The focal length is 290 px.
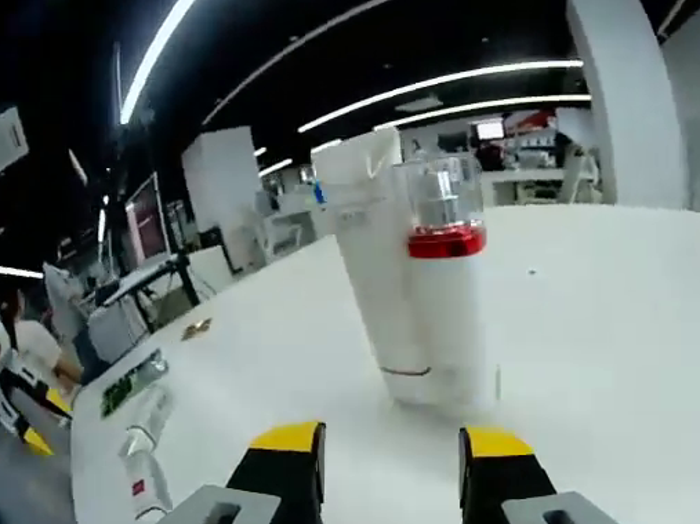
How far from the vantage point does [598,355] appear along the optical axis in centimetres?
16.8

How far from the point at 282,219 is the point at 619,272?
3361 mm

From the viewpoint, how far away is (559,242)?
439 mm

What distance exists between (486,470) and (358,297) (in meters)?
0.135

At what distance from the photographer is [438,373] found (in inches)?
6.49

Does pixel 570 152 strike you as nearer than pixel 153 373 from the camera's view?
No

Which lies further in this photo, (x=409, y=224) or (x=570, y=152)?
(x=570, y=152)

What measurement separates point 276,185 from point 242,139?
1191mm

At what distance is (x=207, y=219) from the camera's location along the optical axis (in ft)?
13.981

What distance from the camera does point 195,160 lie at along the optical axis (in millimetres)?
4125

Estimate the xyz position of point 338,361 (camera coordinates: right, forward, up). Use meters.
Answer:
(-0.013, 0.284, -0.101)

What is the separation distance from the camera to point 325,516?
124mm

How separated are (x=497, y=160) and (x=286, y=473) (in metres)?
4.463

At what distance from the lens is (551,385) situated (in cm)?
16.5

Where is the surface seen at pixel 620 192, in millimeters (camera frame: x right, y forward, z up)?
(2120, 1547, 654)

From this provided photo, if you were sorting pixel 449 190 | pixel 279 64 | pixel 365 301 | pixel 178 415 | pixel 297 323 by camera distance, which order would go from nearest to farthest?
pixel 449 190
pixel 365 301
pixel 178 415
pixel 297 323
pixel 279 64

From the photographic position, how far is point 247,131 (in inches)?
175.97

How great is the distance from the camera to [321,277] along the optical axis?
58.2 centimetres

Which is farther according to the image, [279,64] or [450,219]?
[279,64]

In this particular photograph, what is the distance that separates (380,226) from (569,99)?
5.547 metres

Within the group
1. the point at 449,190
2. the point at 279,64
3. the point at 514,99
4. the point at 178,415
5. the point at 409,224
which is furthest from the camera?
the point at 514,99

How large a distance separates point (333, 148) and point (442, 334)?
0.124 m

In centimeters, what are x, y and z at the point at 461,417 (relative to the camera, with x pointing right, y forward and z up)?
(7.6, 17.1, -10.7)
